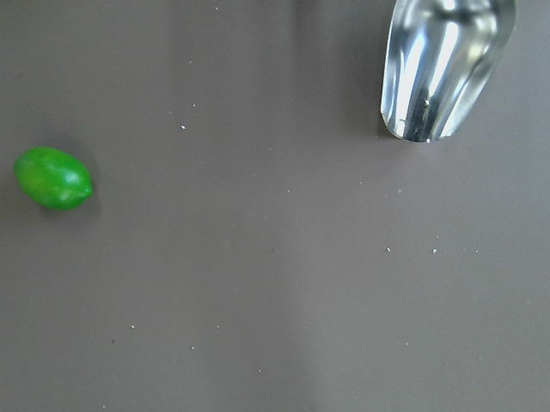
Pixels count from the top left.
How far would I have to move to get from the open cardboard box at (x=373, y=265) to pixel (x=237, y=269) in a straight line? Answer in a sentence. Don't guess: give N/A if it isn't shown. N/A
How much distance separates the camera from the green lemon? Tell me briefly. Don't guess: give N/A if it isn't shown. Somewhere near 13.7 inches.
